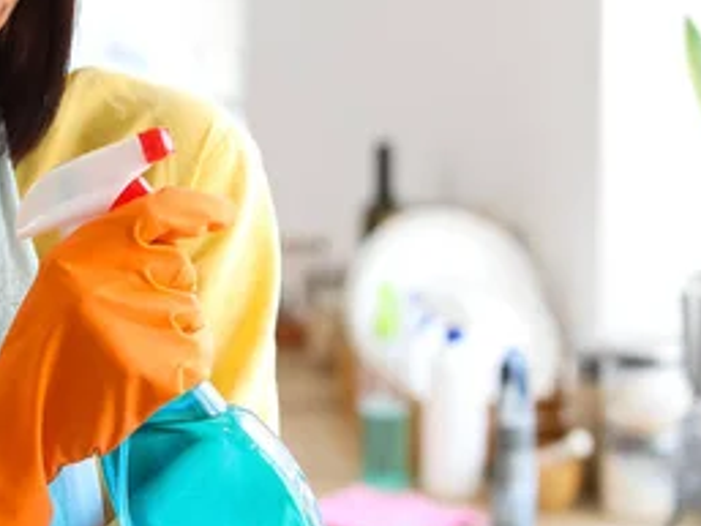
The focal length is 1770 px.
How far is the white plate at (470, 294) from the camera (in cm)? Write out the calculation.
Opposite edges: (344, 316), (557, 317)
Real span ≈ 26.5 cm
Span in the image = sqrt((557 - 344)^2 + (317 - 316)^2) = 213 px
Distance from the camera = focal length * real span / span in the image = 1770 * 26.5 / 213 = 220.2 cm
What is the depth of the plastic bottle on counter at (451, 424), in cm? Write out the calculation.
Opposite edges: (462, 328), (447, 499)
Real span ≈ 19.2 cm
Span in the image = sqrt((462 - 447)^2 + (499 - 328)^2) = 172 px
Distance from the camera = focal length * real span / span in the image = 1770 * 19.2 / 172 = 197.6 cm
